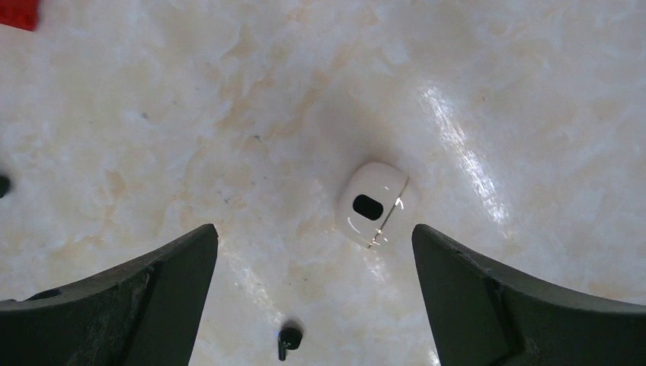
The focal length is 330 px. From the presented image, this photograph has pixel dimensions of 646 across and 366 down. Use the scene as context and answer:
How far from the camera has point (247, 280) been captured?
24.9 cm

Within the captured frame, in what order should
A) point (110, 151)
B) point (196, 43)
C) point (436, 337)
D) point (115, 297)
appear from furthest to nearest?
point (110, 151)
point (196, 43)
point (436, 337)
point (115, 297)

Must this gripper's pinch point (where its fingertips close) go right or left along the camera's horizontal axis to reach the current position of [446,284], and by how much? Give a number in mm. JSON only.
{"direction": "right", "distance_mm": 46}

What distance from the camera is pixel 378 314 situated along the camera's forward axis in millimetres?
241

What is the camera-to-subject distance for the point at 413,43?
20.2 cm

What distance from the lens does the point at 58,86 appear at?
0.238 meters

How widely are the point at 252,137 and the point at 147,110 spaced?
3.12 inches

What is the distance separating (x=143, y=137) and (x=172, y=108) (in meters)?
0.032

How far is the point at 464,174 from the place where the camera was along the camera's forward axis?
21.3cm

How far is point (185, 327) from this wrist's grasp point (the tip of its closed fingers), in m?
0.063

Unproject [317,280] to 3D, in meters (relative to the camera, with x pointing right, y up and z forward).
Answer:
(-0.004, -0.070, 0.242)

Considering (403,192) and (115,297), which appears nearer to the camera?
(115,297)

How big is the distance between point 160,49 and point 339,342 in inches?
9.71

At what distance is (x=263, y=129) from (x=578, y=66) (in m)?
0.197

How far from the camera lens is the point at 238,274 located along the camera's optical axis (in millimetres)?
249

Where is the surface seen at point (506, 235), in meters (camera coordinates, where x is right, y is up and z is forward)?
(0.122, -0.033, 0.218)

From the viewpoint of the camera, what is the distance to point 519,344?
0.232 feet

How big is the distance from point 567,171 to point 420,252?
5.31 inches

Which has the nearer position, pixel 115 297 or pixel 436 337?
pixel 115 297

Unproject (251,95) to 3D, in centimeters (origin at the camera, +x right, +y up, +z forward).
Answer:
(-4.8, 6.0, 22.1)

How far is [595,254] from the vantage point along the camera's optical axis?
212 mm

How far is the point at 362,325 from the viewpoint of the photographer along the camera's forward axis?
0.244m

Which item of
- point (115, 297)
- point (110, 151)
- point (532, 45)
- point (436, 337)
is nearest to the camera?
point (115, 297)

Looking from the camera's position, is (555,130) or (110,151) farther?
(110,151)

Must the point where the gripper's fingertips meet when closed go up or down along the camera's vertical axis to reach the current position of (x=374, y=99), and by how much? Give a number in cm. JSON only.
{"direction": "up", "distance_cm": 7.5}

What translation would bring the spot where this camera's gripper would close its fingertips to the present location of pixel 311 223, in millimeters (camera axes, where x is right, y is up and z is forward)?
(-4, -6, 84)

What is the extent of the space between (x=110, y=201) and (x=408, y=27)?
24.7cm
